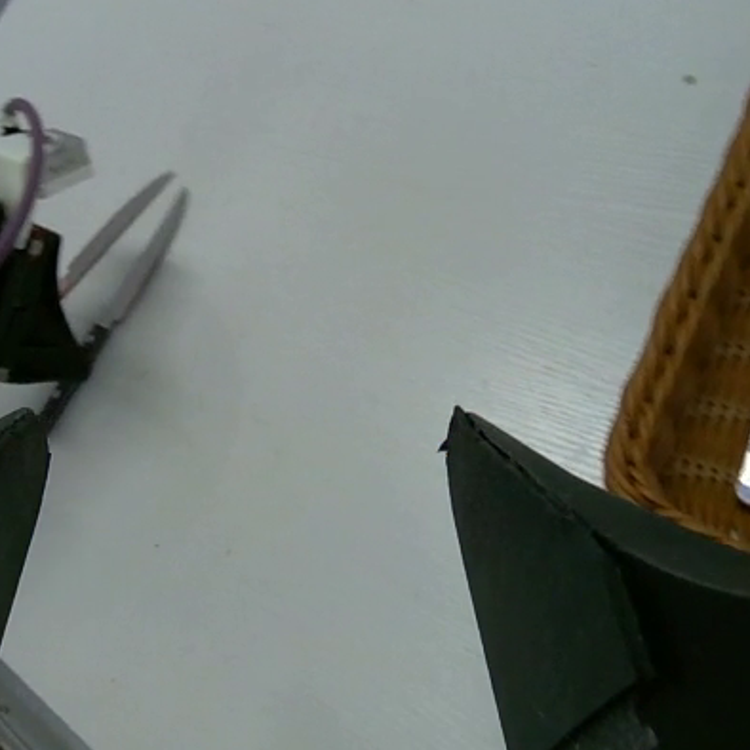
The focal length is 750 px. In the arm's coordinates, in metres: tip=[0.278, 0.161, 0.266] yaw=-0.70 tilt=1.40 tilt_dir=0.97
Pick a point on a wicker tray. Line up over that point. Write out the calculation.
Wicker tray: at (693, 389)
Spot straight below the gripper: (517, 605)
Offset right in the image ≈ 0.092 m
Offset up in the image ≈ 0.082 m
Image right, in the arm's axes = (cos(yaw), sin(yaw)) = (cos(-0.70), sin(-0.70)) = (0.765, -0.644)
Image up, in the arm's axes = (-sin(yaw), cos(yaw)) = (0.644, 0.765)
Move = offset right × image right + offset up × image up = 0.092 × (0.765, -0.644) + 0.082 × (0.644, 0.765) = (0.123, 0.003) m
Goal = tip + move = (0.278, 0.161) + (0.123, 0.003) = (0.401, 0.164) m
Distance to move = √(0.123² + 0.003²) = 0.123 m
Lined up to begin with (within 0.02 m)? 0.123 ≥ 0.02, so no
